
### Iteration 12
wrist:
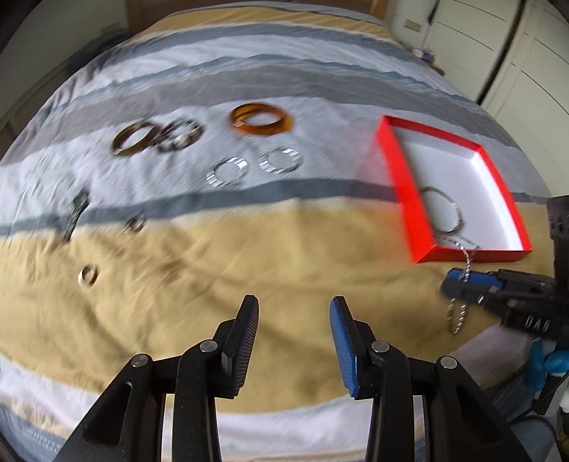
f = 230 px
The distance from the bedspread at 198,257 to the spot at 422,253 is 197 mm.

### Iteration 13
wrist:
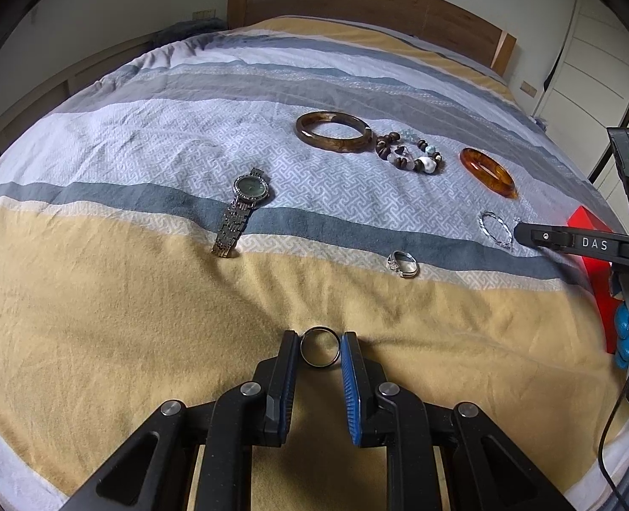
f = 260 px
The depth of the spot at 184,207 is 146 mm.
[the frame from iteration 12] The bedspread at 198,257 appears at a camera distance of 186 mm.

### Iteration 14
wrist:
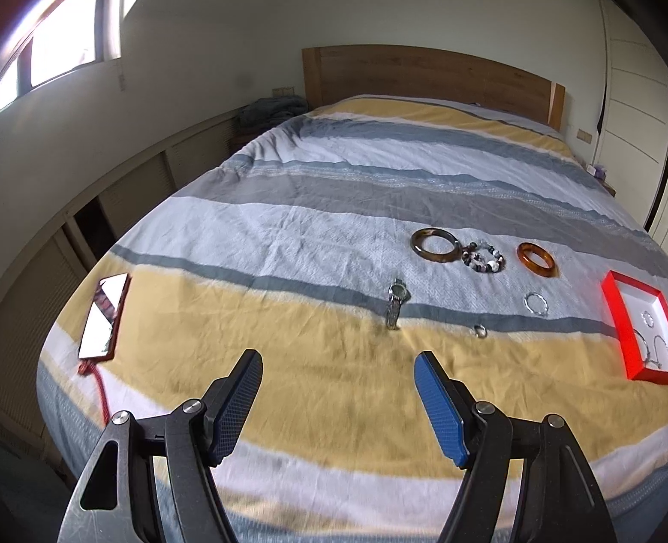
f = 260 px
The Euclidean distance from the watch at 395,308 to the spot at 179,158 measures 1430 mm.

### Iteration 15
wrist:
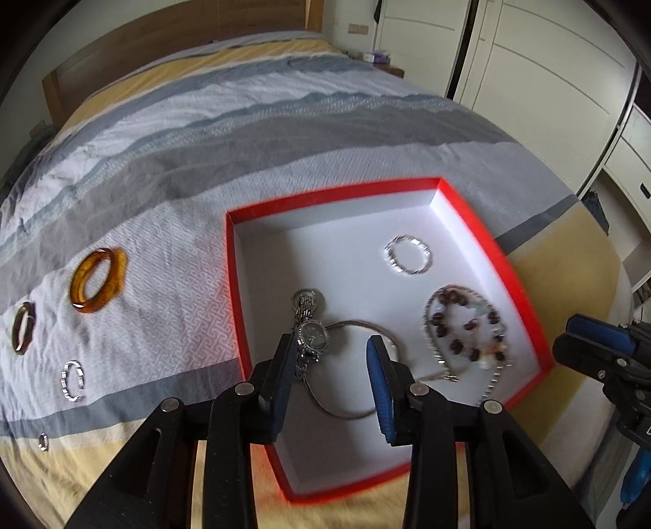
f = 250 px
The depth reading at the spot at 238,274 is 171 mm.
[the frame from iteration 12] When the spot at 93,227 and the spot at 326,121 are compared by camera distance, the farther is the spot at 326,121.

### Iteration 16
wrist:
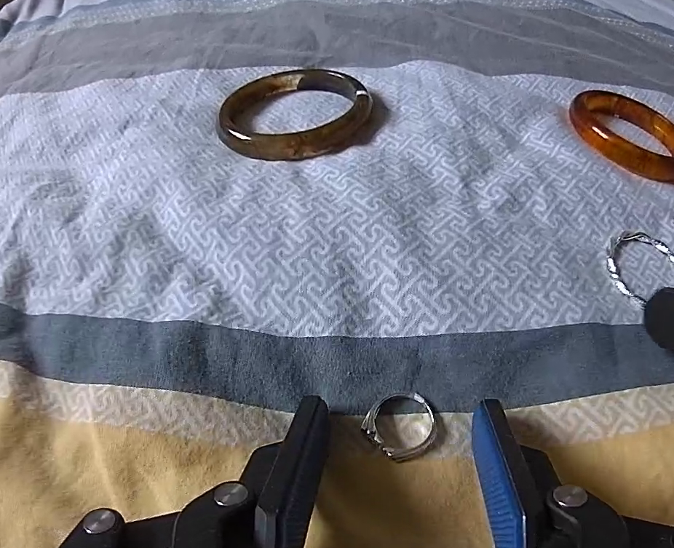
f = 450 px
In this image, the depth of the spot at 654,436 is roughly 102 mm.
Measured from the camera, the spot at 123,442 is 110 mm away.
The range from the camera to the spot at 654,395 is 109 mm.
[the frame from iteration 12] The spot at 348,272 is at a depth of 181 mm.

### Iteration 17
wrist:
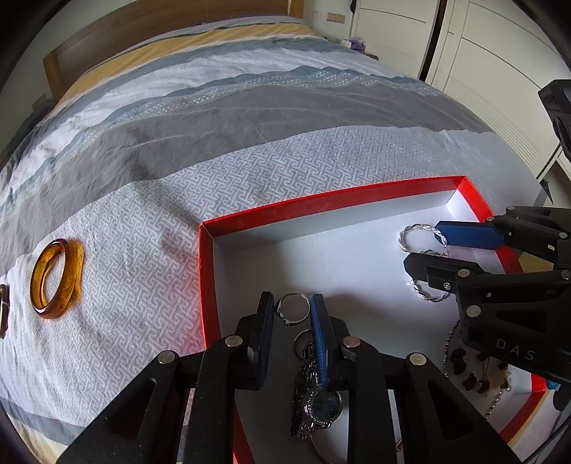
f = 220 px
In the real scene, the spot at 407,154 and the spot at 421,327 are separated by 163 mm, point to point.
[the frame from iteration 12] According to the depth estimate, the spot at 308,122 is 292 mm from the camera.
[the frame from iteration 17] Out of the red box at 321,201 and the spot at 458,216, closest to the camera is the red box at 321,201.
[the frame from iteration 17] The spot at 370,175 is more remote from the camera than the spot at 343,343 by 90 mm.
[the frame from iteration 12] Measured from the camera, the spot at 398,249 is 199 mm away.
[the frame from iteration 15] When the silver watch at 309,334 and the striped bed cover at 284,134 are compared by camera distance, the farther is the striped bed cover.
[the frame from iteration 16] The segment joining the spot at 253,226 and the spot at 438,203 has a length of 68 mm.
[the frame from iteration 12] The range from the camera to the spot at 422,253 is 184 mm.
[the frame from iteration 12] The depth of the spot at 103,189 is 215 mm.
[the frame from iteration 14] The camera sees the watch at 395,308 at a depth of 292 mm.
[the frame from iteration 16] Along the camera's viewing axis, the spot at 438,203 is 163 mm out.
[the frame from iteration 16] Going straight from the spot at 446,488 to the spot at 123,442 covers 89 mm.
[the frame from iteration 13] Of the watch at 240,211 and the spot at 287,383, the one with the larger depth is the watch at 240,211.
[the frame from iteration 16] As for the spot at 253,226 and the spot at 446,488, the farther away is the spot at 253,226.
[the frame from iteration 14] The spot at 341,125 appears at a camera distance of 1061 mm.
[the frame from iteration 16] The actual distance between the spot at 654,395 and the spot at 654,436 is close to 14 mm.
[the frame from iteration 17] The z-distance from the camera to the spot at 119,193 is 144 mm.
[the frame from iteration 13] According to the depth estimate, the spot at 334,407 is 96 mm from the camera.
